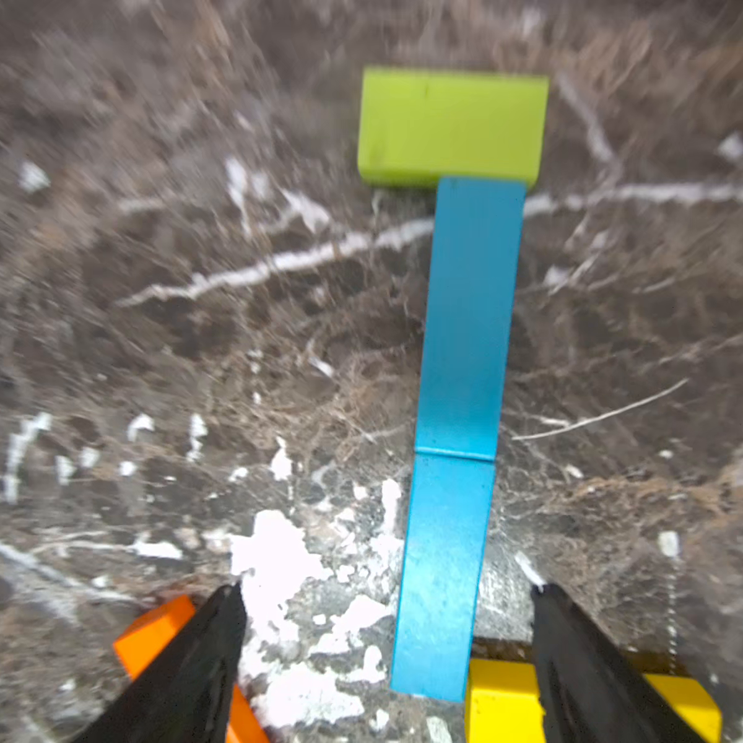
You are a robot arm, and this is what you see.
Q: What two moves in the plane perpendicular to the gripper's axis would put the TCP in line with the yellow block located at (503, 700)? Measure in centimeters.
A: Right by 4.4 centimeters, down by 8.7 centimeters
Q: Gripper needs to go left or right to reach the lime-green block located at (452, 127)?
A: Right
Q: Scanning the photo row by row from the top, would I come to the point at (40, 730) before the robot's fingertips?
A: No
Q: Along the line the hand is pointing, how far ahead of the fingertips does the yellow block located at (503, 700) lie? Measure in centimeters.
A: About 2.7 centimeters
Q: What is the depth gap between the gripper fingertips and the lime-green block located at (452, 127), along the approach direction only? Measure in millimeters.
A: About 93 millimeters
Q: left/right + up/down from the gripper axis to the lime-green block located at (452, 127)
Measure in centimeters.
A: Right by 2.1 centimeters, up by 9.4 centimeters
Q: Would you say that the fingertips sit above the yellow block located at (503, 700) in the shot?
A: Yes
